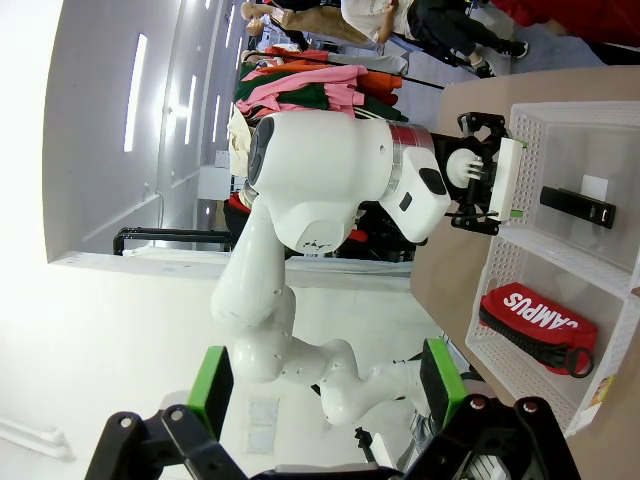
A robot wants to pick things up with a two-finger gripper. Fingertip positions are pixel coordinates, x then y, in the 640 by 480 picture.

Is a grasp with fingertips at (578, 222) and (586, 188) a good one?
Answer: Yes

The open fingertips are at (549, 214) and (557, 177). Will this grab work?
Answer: No

